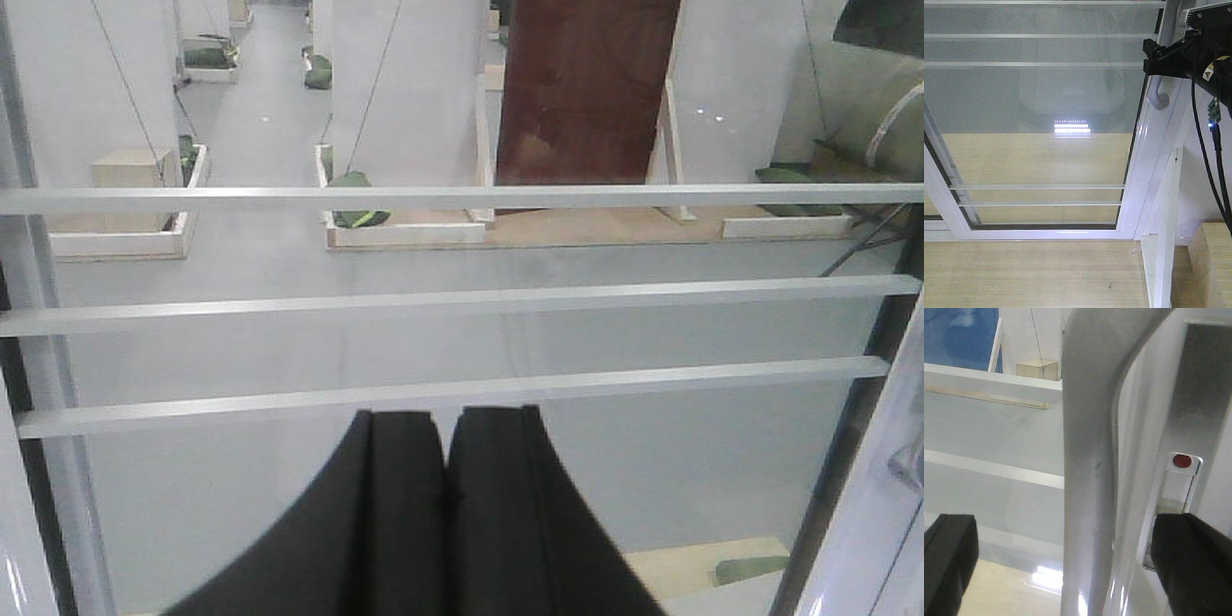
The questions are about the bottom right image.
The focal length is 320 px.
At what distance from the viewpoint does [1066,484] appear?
0.526ft

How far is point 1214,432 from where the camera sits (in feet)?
0.548

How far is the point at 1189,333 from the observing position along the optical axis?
0.147 m

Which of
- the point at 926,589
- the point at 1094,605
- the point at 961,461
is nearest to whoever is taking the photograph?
the point at 926,589

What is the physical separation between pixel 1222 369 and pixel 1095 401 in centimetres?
6.8

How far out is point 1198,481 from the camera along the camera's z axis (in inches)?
7.23

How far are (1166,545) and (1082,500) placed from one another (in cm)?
6.1

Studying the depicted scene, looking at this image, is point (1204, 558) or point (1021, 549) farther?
point (1021, 549)

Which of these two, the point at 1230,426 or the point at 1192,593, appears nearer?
the point at 1192,593

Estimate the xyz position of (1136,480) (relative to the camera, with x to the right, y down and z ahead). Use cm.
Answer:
(3.4, 1.1, 19.0)

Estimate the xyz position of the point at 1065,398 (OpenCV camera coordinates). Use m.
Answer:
(-0.005, -0.027, 0.135)

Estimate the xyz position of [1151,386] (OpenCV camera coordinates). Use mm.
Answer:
(38, -38, 162)

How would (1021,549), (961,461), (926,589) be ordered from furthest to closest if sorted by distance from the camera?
(1021,549)
(961,461)
(926,589)

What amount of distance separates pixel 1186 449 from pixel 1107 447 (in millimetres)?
58

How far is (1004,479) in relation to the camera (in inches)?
8.52

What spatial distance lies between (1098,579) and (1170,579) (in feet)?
0.305

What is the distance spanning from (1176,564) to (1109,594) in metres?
0.148

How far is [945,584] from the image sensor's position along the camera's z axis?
8.2 centimetres

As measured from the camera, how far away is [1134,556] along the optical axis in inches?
8.74

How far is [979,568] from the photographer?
0.284 m

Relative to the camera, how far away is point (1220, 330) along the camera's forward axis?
0.143 meters

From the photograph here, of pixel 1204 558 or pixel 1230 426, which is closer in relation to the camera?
pixel 1204 558

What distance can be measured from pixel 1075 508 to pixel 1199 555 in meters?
0.078
